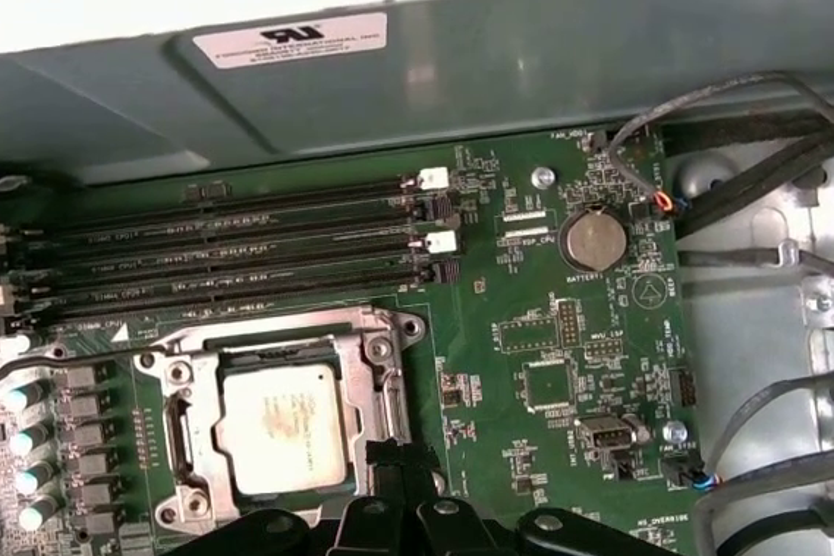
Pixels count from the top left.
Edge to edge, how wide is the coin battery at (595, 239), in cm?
Roughly 2.3 cm.
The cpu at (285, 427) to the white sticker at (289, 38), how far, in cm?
Roughly 14.2 cm.
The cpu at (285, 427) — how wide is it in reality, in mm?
Roughly 44 mm.
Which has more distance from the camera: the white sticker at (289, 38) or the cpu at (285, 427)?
The cpu.
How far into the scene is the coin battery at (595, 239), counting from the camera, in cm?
Roughly 19.7 cm.
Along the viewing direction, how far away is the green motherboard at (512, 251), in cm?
Roughly 20.4 cm.
